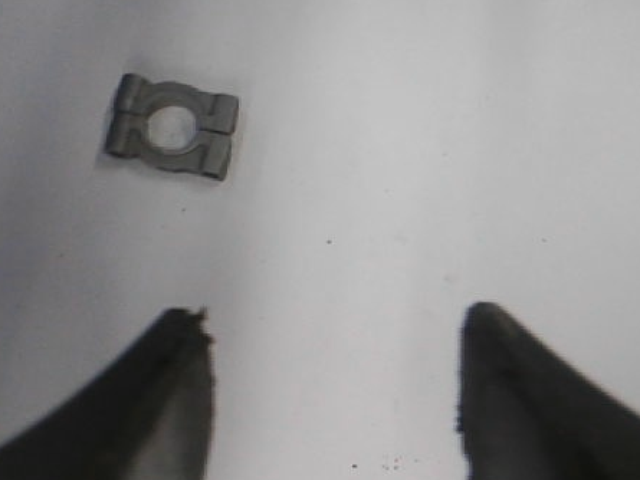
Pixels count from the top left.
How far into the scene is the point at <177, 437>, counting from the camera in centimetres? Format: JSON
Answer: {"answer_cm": 10.2}
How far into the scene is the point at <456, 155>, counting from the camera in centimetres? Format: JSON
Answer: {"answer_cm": 32.8}
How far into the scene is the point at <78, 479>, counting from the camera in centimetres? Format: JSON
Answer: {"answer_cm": 7.2}
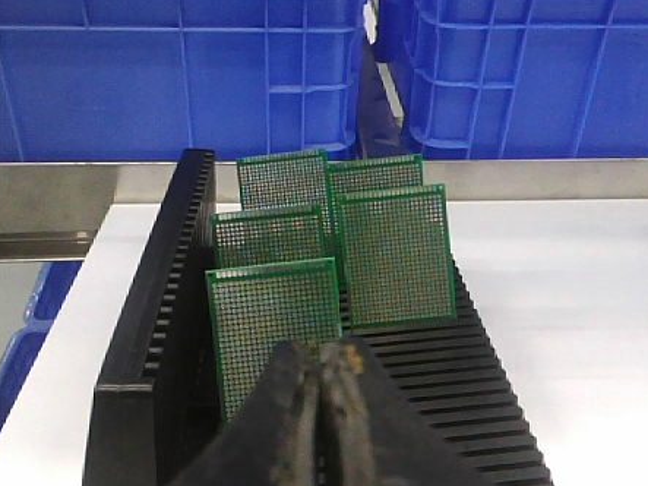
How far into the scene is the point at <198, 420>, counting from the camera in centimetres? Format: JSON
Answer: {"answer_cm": 33.7}
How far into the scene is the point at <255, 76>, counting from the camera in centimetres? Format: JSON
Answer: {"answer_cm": 56.4}
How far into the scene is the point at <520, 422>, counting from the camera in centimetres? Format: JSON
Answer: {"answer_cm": 32.6}
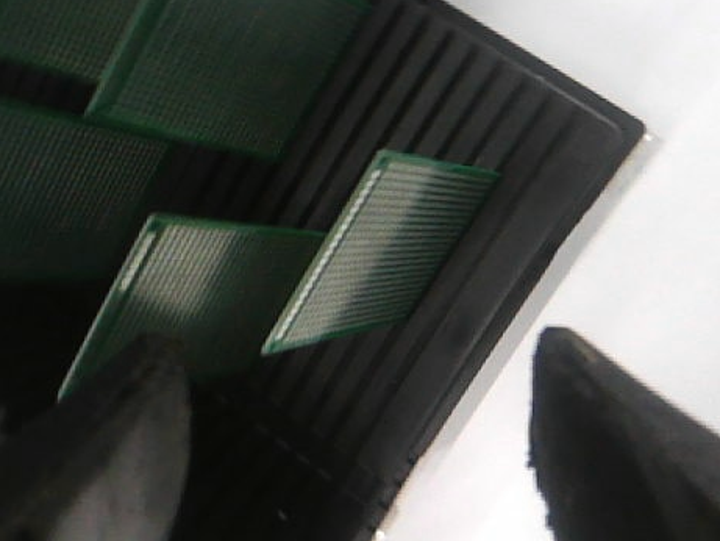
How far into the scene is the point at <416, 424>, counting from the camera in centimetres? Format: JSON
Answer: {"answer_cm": 26.9}
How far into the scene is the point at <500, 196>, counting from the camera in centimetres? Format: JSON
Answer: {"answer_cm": 24.4}
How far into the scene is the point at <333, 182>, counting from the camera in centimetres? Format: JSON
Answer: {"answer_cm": 26.0}
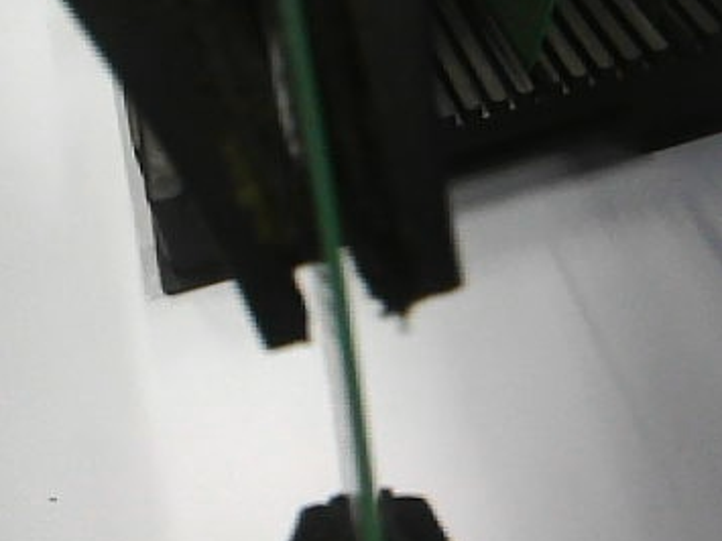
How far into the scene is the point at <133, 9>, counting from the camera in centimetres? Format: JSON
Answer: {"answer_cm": 8.1}
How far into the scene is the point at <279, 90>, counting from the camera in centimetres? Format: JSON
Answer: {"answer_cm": 8.7}
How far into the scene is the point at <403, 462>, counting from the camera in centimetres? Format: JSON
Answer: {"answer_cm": 30.1}
